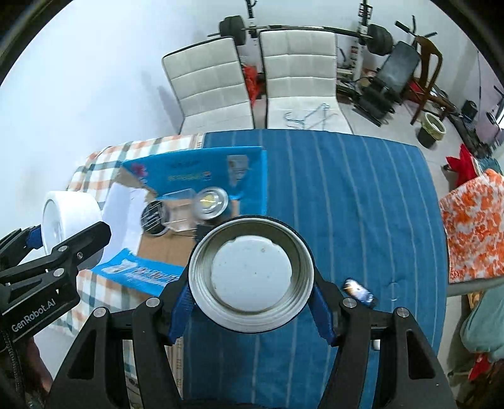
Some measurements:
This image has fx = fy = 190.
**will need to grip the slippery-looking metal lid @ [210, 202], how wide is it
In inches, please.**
Approximately 2.6 in.

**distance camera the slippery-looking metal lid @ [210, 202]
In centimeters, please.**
It's roughly 34.5 cm from the lens.

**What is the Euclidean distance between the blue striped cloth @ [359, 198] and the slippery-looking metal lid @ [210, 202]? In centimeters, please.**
30.3 cm or so.

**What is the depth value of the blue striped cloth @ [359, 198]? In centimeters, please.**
About 36.2 cm from the camera.

